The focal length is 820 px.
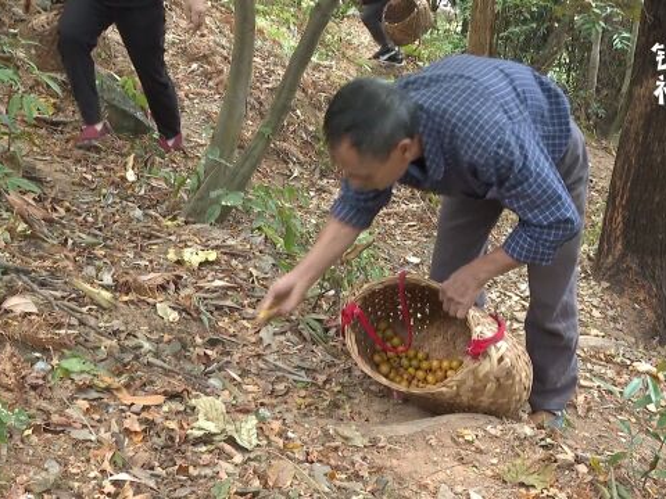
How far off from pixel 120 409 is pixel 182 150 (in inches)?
97.2

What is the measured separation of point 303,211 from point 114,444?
276 cm

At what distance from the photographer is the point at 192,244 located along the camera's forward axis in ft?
12.7

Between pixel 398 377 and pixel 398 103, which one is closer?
pixel 398 103

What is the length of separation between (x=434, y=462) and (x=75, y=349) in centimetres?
131

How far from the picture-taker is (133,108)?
491 cm

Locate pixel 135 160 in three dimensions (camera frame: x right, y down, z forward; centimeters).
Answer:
(-108, -49, 456)

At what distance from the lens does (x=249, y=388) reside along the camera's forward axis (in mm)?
3108

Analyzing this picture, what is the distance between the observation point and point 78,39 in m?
4.13

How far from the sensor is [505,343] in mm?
3180

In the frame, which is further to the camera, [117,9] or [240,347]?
[117,9]

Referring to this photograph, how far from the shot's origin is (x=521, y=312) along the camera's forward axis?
4.90 meters

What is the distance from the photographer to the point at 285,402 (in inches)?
122

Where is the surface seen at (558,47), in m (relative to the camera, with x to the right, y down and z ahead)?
(2.18, -1.95, 7.87)

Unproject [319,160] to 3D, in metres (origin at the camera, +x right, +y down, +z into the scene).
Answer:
(-0.10, -0.65, 6.02)

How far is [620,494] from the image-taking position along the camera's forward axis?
9.46ft

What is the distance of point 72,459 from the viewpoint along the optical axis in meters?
2.42

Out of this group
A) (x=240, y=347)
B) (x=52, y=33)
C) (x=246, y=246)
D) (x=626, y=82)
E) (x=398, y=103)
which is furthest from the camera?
(x=626, y=82)

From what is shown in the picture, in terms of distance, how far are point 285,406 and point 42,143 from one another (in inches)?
86.7

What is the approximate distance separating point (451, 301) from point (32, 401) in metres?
1.41

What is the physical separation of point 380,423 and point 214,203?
1.45 metres

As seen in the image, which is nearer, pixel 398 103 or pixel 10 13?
pixel 398 103

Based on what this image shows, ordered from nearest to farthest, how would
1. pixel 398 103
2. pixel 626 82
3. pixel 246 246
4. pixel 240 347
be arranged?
pixel 398 103
pixel 240 347
pixel 246 246
pixel 626 82
